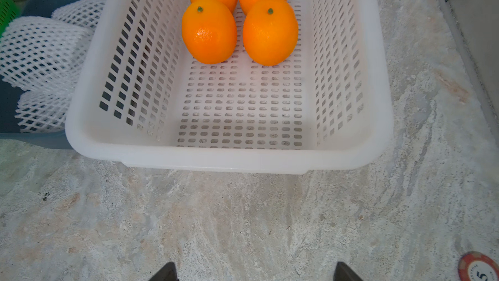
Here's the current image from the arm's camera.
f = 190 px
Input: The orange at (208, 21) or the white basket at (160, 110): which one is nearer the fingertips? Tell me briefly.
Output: It's the white basket that's closer.
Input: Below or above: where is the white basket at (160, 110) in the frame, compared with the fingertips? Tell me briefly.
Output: In the frame, the white basket at (160, 110) is above the fingertips.
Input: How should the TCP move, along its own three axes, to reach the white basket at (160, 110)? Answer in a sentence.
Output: It's 0.125 m to the left, 0.036 m up and 0.188 m forward in the gripper's frame.
